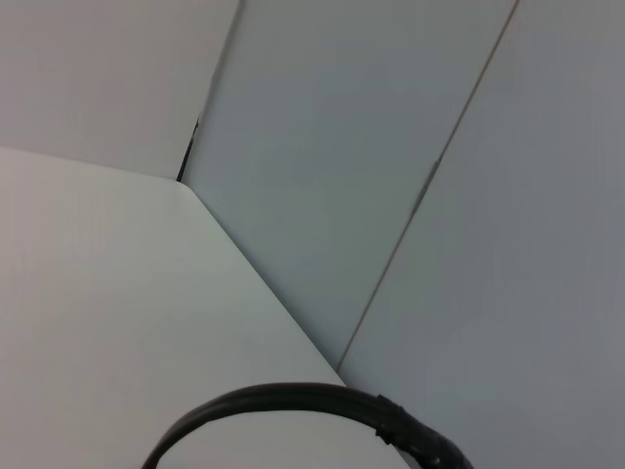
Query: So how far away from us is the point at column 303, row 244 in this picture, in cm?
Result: It's 58.3 cm away.
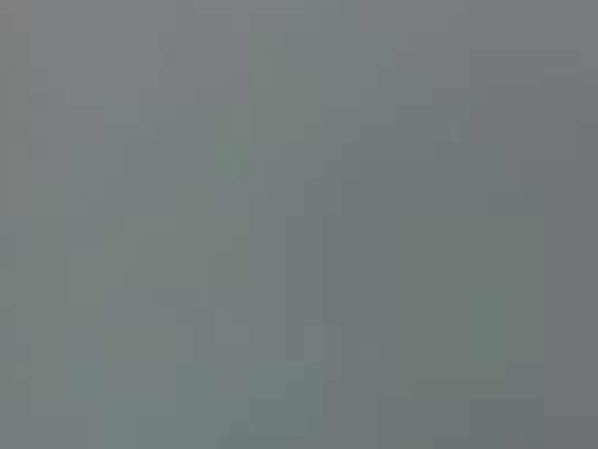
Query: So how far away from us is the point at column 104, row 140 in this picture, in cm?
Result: It's 43.4 cm away.
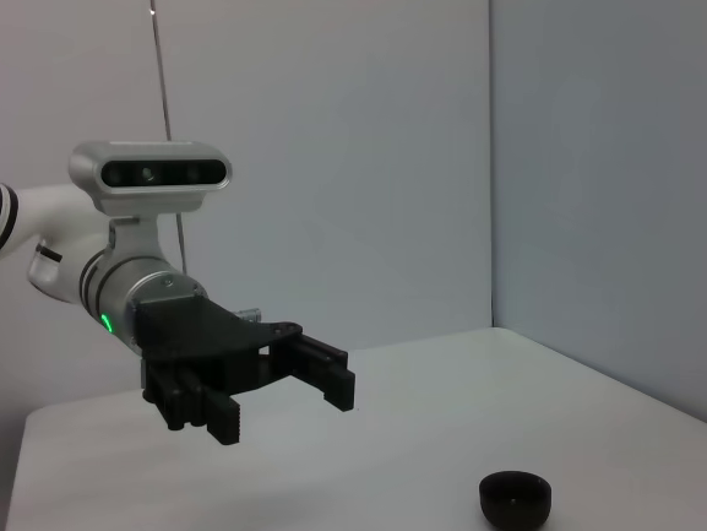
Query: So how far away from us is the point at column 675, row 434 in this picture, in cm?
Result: It's 65.8 cm away.
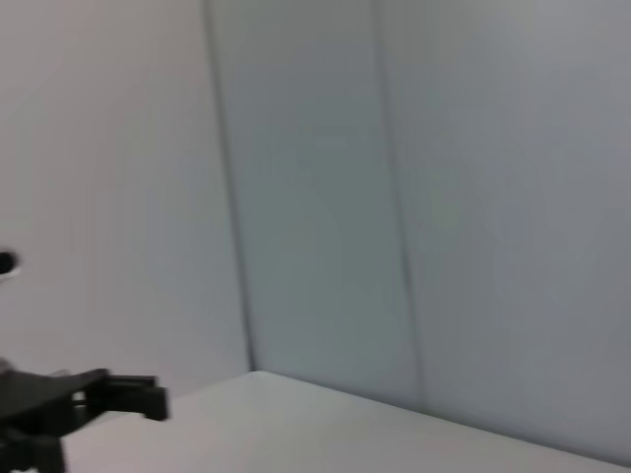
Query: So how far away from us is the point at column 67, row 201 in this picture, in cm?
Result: It's 82.7 cm away.
